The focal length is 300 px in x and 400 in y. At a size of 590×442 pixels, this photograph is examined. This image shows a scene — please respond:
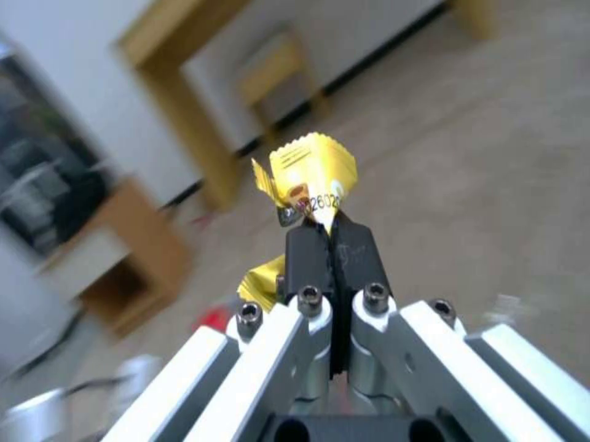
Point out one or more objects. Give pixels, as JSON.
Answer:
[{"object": "yellow wrapper", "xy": [311, 178]}]

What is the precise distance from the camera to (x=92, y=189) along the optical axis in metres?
1.320

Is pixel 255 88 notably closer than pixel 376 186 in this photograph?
No

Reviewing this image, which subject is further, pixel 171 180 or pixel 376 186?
pixel 171 180

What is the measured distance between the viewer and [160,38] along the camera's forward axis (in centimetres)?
134.5

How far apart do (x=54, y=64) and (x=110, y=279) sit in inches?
49.23

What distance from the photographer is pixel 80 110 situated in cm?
209.2

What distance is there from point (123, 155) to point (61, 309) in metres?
0.933

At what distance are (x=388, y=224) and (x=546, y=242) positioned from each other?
378mm

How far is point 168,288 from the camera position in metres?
1.428

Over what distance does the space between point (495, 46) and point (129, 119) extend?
2.143 metres

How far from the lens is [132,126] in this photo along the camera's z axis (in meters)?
2.094

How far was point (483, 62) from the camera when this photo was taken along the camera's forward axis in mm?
1112

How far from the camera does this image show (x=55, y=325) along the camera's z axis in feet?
6.759

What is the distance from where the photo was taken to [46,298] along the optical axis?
81.42 inches

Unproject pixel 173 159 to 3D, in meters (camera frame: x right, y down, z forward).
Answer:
(-0.896, -0.343, 2.167)

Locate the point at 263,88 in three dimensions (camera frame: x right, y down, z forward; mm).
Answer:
(-173, -538, 1594)

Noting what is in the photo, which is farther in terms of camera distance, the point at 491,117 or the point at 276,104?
the point at 276,104
